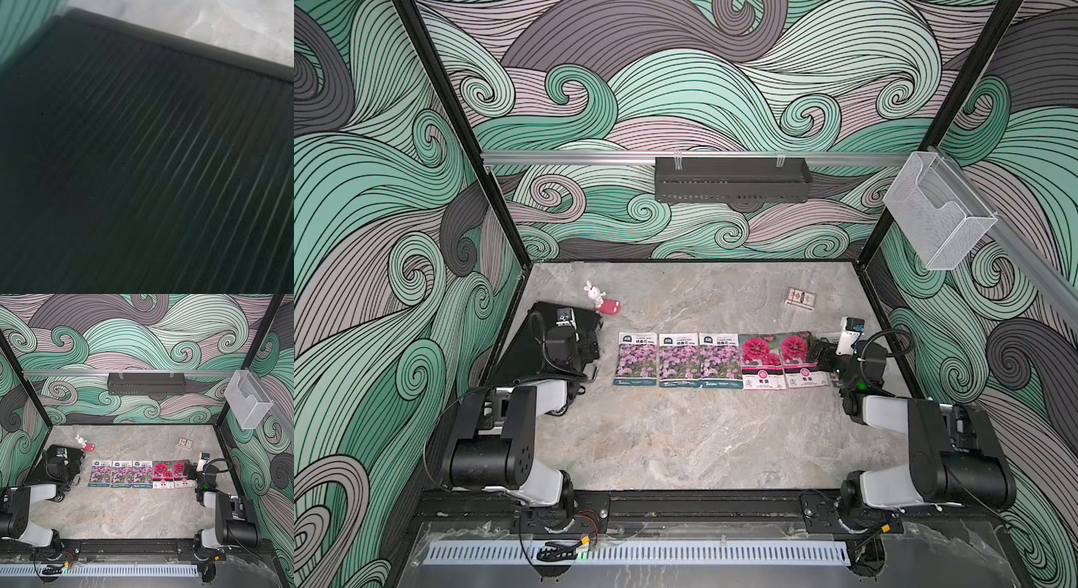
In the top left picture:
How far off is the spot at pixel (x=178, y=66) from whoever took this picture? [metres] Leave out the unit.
0.171
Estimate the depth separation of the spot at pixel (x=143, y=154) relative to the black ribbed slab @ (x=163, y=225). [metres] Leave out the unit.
0.020
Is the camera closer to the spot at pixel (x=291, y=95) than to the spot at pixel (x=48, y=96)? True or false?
True.
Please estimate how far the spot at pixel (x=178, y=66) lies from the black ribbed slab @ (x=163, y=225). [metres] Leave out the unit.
0.075
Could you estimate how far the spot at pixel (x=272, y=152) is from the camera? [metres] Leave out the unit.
0.129
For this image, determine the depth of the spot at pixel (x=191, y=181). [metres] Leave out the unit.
0.136
